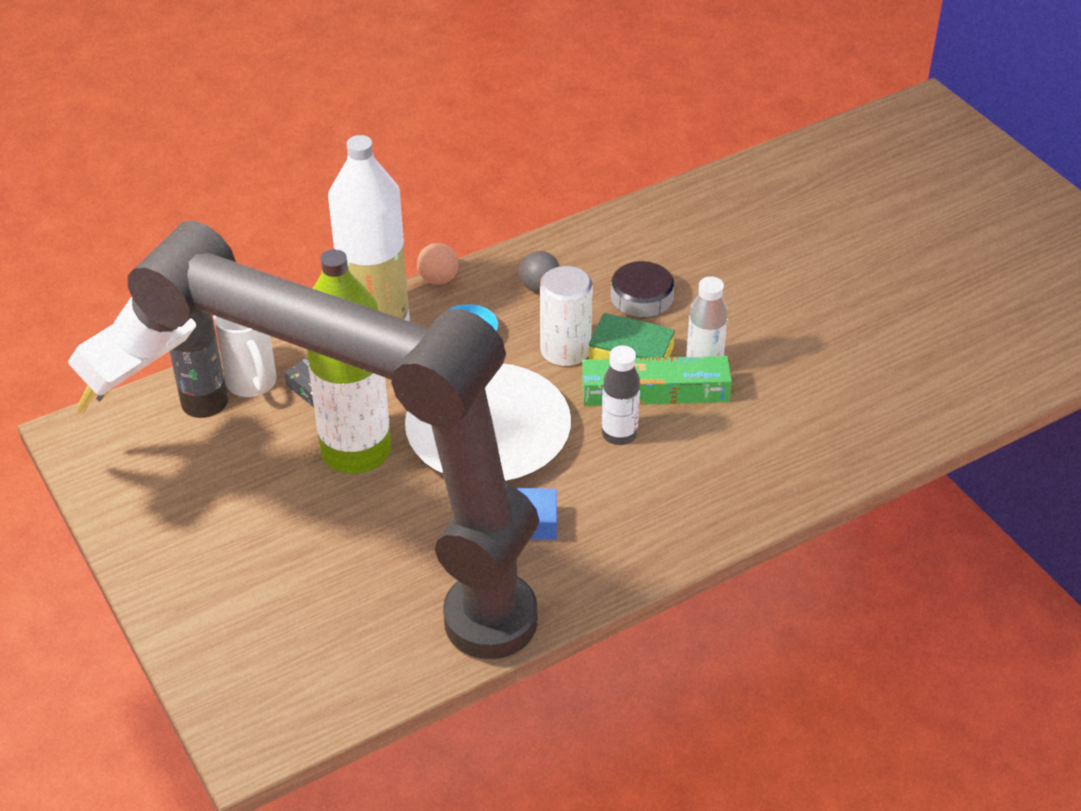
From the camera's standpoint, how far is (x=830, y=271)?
7.866 feet

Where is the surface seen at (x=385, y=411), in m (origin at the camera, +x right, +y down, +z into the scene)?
(-0.189, 0.007, 2.103)

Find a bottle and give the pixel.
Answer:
(621, 397)

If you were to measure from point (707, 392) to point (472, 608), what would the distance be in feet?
1.560

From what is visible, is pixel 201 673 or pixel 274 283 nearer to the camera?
pixel 274 283

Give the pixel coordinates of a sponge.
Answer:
(631, 336)

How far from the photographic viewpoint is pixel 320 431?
2.110 m

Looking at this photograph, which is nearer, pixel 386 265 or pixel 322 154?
pixel 386 265

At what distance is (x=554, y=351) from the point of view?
2248 mm

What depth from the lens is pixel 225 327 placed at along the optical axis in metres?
2.209

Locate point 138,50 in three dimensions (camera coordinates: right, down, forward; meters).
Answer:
(-0.944, -0.834, 4.066)

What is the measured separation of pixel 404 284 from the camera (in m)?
2.241

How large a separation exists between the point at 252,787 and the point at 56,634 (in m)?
1.157

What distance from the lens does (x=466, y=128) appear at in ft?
12.616

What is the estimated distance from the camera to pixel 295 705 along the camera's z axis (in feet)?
6.213

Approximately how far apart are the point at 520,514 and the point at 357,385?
30.2cm

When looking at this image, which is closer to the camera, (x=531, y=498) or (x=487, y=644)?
(x=487, y=644)

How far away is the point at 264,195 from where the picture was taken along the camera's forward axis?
144.93 inches

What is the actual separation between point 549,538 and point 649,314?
410 millimetres
